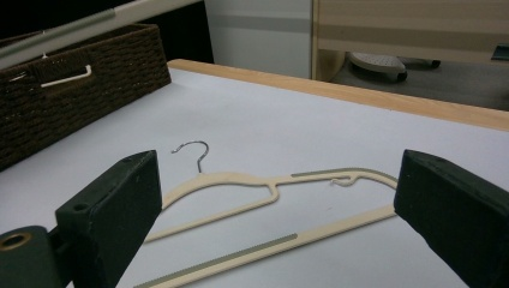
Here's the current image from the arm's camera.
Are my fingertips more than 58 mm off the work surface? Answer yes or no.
yes
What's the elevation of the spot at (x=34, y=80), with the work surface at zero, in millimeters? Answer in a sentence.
Measured up from the work surface, the spot at (x=34, y=80) is at 100 mm.
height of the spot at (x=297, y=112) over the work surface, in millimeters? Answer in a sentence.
The spot at (x=297, y=112) is 0 mm above the work surface.
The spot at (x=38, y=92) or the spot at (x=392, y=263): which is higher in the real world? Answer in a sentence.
Of the spot at (x=38, y=92) and the spot at (x=392, y=263), the spot at (x=38, y=92) is higher.
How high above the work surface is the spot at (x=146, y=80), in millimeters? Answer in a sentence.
Measured up from the work surface, the spot at (x=146, y=80) is at 31 mm.
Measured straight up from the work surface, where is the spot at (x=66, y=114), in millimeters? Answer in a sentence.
Relative to the work surface, the height of the spot at (x=66, y=114) is 37 mm.
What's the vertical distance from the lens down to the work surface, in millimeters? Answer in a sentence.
The lens's height over the work surface is 218 mm.
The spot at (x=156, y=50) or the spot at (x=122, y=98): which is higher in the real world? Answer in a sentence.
Of the spot at (x=156, y=50) and the spot at (x=122, y=98), the spot at (x=156, y=50) is higher.
